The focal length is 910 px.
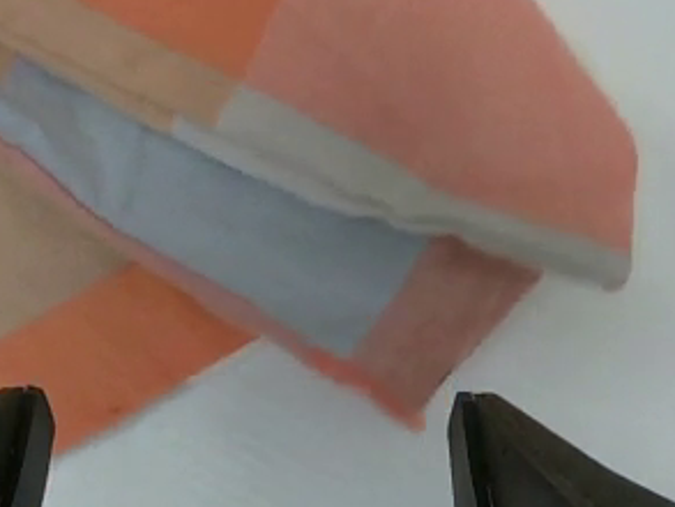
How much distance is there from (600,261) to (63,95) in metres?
0.145

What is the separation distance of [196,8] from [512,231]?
0.096 m

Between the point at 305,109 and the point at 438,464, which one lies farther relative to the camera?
the point at 438,464

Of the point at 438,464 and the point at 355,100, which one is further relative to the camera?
the point at 438,464

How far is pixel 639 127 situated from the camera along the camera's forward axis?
0.254 metres

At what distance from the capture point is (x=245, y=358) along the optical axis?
0.232 meters

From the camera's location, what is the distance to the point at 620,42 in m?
0.249

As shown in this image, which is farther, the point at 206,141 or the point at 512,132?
the point at 512,132

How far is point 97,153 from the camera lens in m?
0.214

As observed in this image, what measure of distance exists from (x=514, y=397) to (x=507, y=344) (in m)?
0.016

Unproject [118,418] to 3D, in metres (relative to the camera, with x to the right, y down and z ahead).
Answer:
(-0.056, 0.042, 0.226)

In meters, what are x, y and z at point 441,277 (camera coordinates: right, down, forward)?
(0.027, 0.007, 0.238)

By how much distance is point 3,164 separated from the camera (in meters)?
0.213

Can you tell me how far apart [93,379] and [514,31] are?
13.9 cm

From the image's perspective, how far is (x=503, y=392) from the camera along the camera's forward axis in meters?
0.256

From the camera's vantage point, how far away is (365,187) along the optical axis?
22.3 centimetres

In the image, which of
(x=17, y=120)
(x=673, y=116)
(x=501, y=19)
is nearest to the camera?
(x=17, y=120)

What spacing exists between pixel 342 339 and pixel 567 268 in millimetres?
63

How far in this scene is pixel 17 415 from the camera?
0.138 metres

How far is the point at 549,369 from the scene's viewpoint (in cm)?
25.8

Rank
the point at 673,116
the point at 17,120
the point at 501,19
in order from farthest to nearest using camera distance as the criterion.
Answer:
the point at 673,116 → the point at 501,19 → the point at 17,120

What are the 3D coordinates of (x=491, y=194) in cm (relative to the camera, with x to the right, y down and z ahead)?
(3.9, -1.5, 23.5)

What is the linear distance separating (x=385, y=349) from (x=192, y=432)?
0.181 feet
